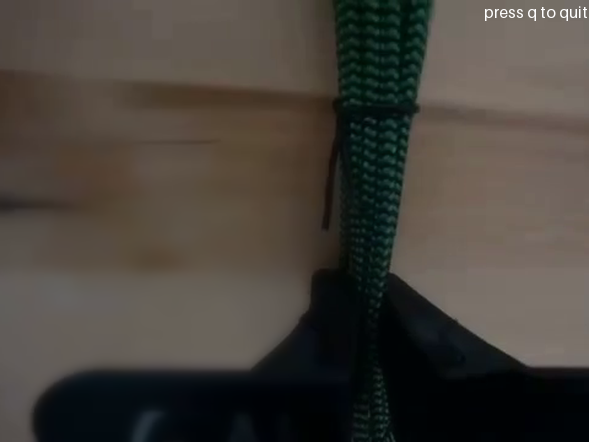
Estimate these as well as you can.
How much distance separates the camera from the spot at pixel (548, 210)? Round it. 11 cm
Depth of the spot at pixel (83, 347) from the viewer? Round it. 12 cm
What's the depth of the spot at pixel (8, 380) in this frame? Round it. 12 cm
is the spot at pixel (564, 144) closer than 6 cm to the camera no
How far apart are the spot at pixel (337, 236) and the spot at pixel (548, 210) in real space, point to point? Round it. 6 cm
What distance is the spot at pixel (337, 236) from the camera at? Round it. 11 cm
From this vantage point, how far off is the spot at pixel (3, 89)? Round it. 9 cm
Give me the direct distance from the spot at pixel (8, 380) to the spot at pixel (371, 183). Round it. 12 cm
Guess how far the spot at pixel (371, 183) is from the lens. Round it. 9 cm
